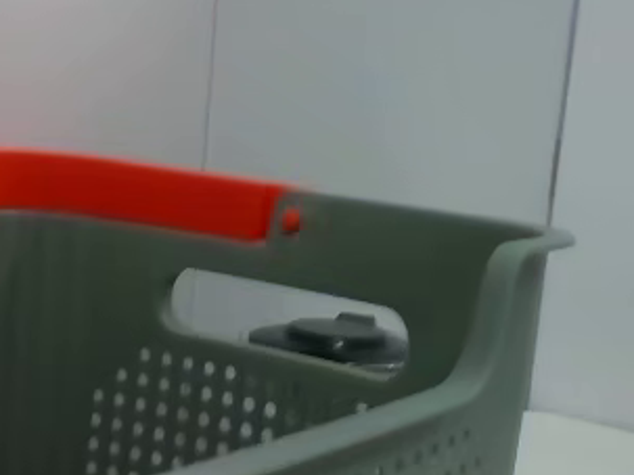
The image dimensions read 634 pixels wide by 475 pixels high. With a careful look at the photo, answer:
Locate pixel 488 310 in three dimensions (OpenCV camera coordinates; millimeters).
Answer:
(47, 20, 345)

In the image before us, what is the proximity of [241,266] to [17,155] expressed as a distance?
4.10 inches

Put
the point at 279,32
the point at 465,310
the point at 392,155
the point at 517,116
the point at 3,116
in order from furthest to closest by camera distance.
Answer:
the point at 517,116 → the point at 392,155 → the point at 279,32 → the point at 3,116 → the point at 465,310

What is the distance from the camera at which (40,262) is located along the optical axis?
1.692 ft

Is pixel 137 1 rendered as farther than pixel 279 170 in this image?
No

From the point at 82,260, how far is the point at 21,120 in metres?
0.064

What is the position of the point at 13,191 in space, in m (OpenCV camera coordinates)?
(-0.121, -0.018, 0.514)

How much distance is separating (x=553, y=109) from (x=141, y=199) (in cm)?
47.6

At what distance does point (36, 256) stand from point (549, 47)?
0.488 metres

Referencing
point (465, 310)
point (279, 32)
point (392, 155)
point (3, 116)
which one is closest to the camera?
point (465, 310)

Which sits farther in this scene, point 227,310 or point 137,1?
point 227,310

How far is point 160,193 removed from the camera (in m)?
0.506

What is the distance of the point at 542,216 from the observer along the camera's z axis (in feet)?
3.037

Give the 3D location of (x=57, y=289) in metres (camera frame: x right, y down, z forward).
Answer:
(-0.104, 0.021, 0.516)

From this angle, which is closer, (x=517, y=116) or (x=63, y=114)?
(x=63, y=114)

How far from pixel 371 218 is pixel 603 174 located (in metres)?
0.495

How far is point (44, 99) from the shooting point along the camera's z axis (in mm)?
536

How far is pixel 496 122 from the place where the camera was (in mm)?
850

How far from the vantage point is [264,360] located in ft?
1.594

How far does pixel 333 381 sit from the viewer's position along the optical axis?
471 mm

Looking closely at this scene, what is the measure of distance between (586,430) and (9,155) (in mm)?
529

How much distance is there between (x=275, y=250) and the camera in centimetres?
47.9

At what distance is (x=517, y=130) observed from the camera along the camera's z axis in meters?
0.875
